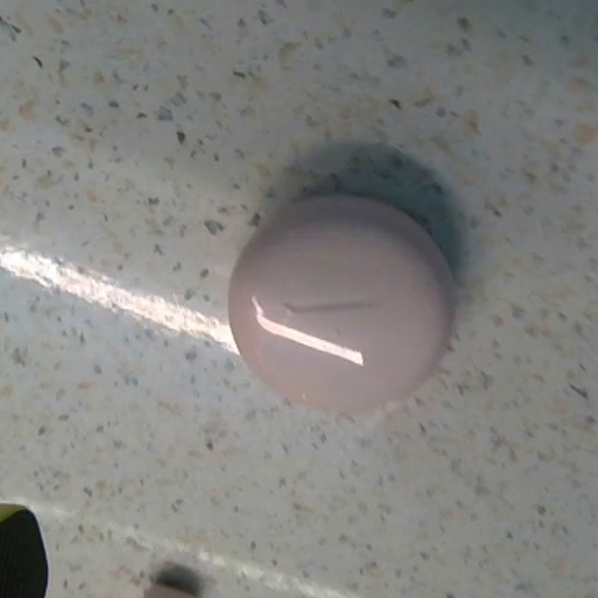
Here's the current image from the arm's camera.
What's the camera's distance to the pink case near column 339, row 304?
132 mm.
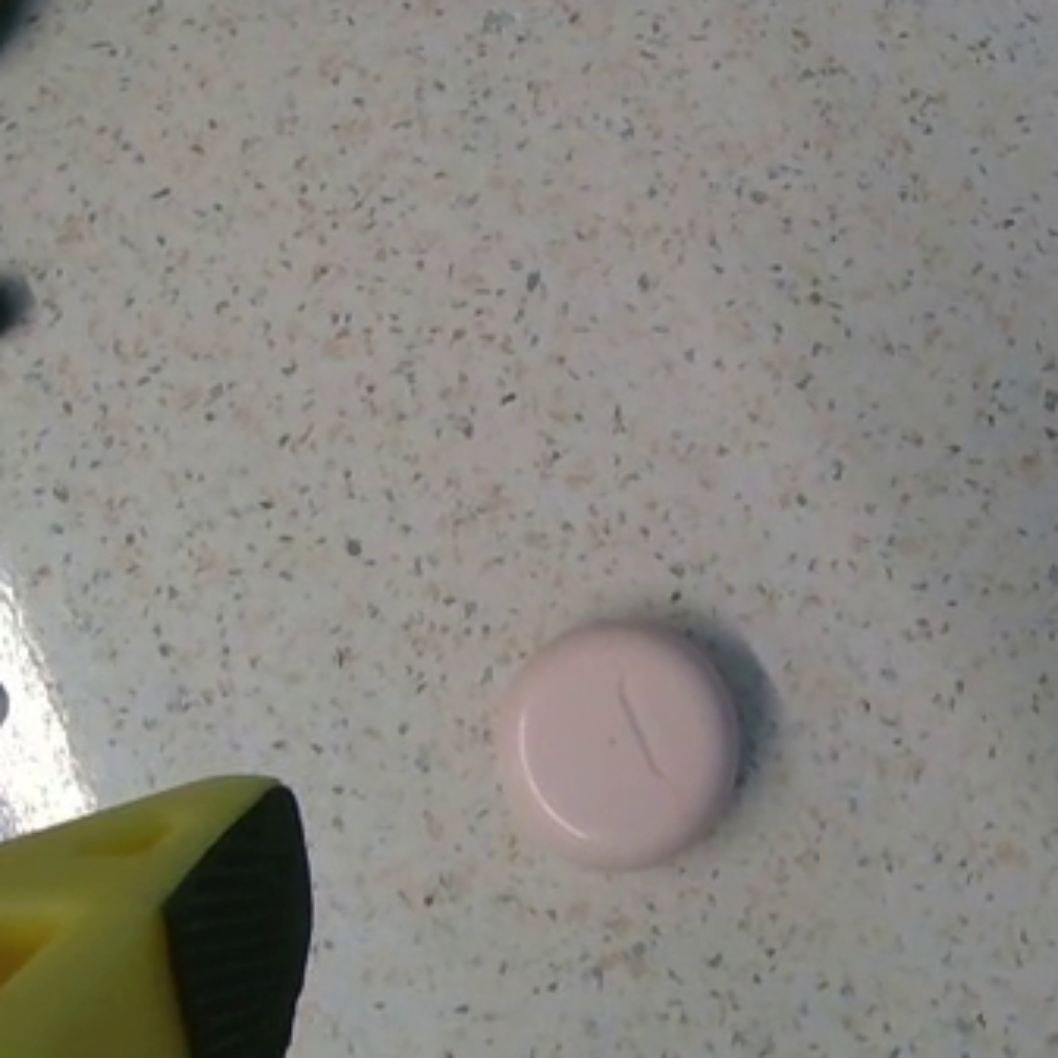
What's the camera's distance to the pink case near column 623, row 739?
244 mm.
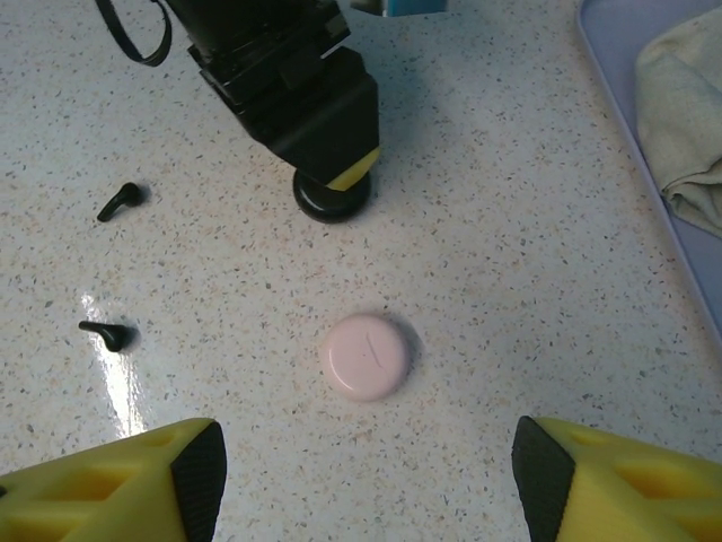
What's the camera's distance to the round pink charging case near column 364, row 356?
241 mm.
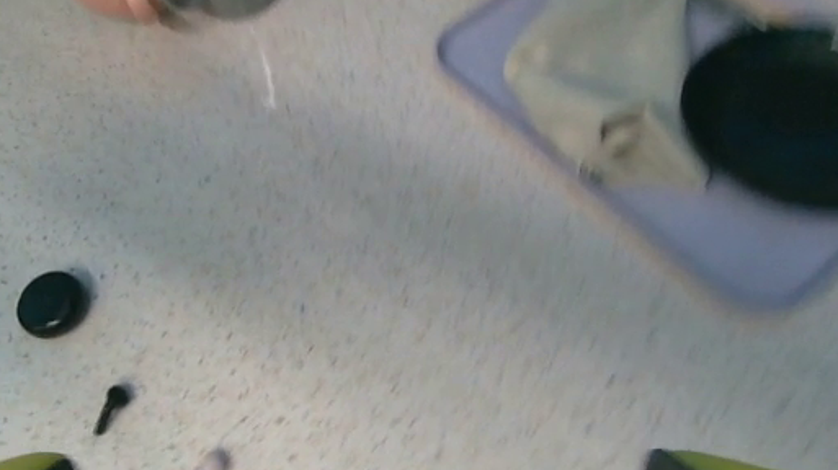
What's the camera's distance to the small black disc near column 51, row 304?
441 mm.
